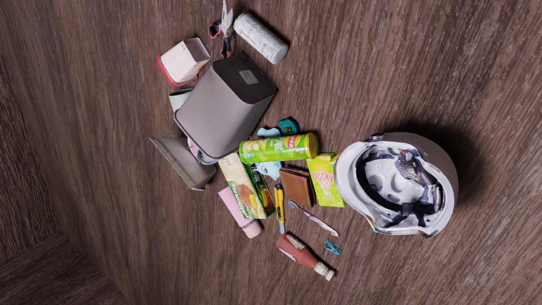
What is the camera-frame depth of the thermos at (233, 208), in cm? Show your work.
Edges: (223, 189), (257, 235)
True span parallel to the image plane ≈ 20.3 cm
Span in pixels = √((257 − 223)² + (235 − 189)²) = 57 px
Focal length ≈ 390 px
Distance = focal length × true span / span in pixels = 390 × 20.3 / 57 = 138.9 cm
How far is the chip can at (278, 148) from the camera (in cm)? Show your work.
Edges: (238, 151), (318, 145)
True span parallel to the image plane ≈ 22.0 cm
Span in pixels = √((318 − 238)² + (151 − 145)²) = 80 px
Distance = focal length × true span / span in pixels = 390 × 22.0 / 80 = 107.2 cm
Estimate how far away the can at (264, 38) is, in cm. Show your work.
Edges: (236, 18), (283, 58)
True span parallel to the image plane ≈ 15.6 cm
Span in pixels = √((283 − 236)² + (58 − 18)²) = 62 px
Distance = focal length × true span / span in pixels = 390 × 15.6 / 62 = 98.1 cm
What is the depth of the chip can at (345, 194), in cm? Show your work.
Edges: (338, 153), (374, 231)
True span parallel to the image plane ≈ 21.4 cm
Span in pixels = √((374 − 338)² + (231 − 153)²) = 86 px
Distance = focal length × true span / span in pixels = 390 × 21.4 / 86 = 97.0 cm
